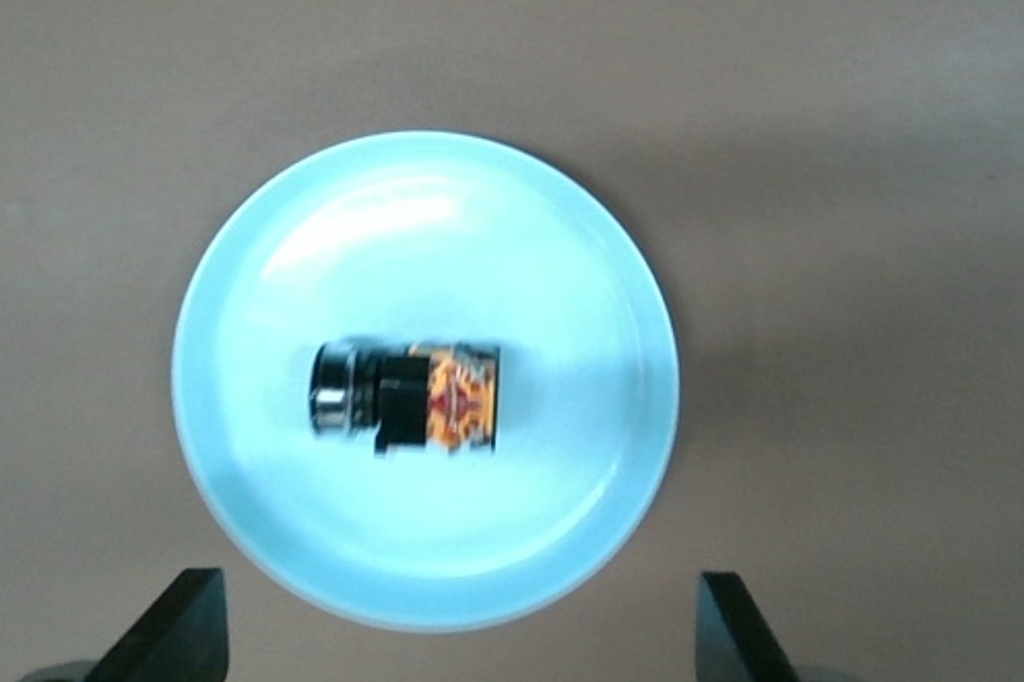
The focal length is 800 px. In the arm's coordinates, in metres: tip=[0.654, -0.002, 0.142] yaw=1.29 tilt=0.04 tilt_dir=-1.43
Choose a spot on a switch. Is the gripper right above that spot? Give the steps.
Switch: pixel (434, 397)
Going straight down, the gripper lands at: (498, 447)
Offset right in the image ≈ -0.022 m
Offset up in the image ≈ 0.020 m
Image right, in the arm's axes = (cos(yaw), sin(yaw)) = (cos(1.29), sin(1.29)) = (0.277, 0.961)
Image up, in the arm's axes = (-sin(yaw), cos(yaw)) = (-0.961, 0.277)
Move = offset right × image right + offset up × image up = -0.022 × (0.277, 0.961) + 0.020 × (-0.961, 0.277) = (-0.025, -0.016) m
Goal = tip + move = (0.654, -0.002) + (-0.025, -0.016) = (0.629, -0.018) m
Length of the move = √((-0.025)² + (-0.016)²) = 0.030 m
Lined up (within 0.02 m)? 0.030 ≥ 0.02, so no
